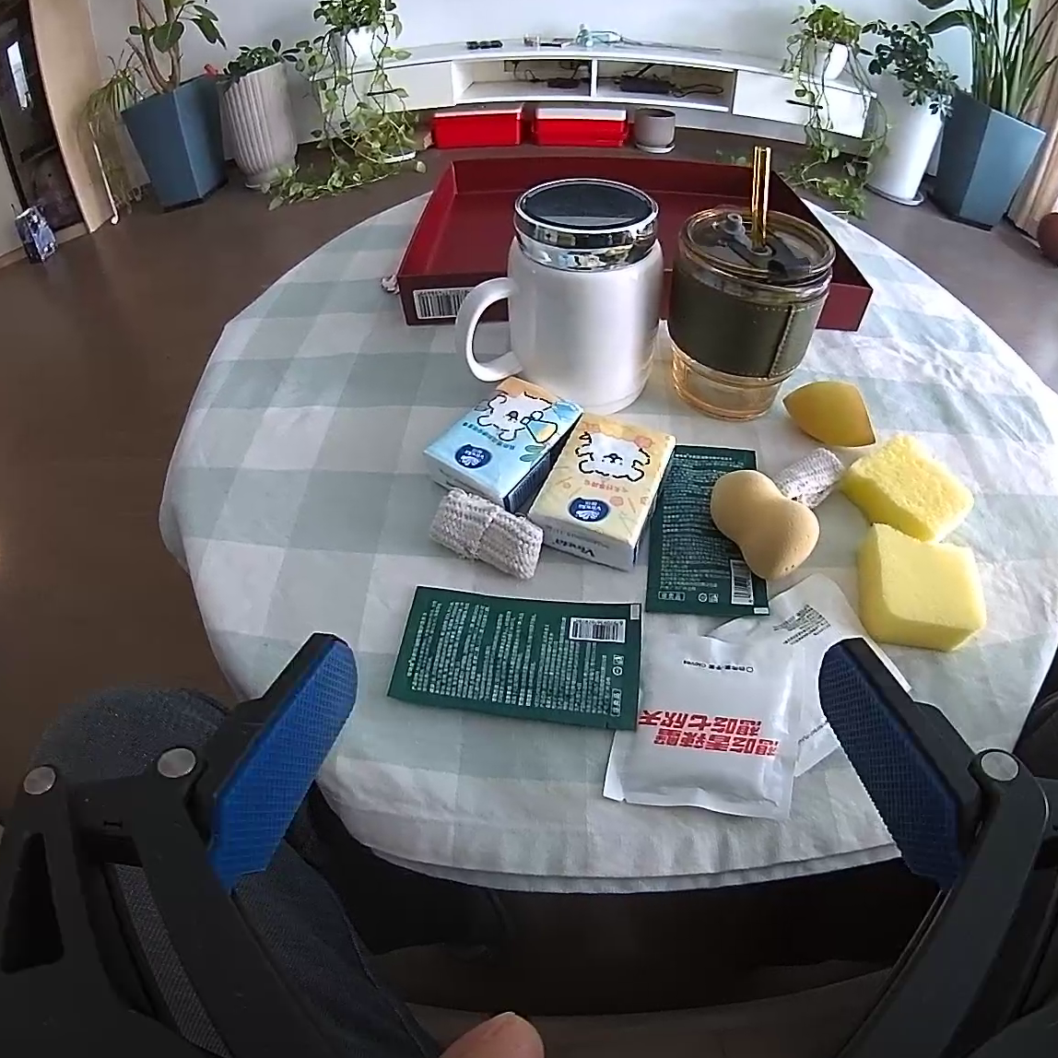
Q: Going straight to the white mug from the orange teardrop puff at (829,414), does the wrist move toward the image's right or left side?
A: left
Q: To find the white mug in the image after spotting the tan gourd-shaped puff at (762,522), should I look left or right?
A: left
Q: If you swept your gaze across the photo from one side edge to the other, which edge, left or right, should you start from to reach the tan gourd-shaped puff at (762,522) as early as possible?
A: right
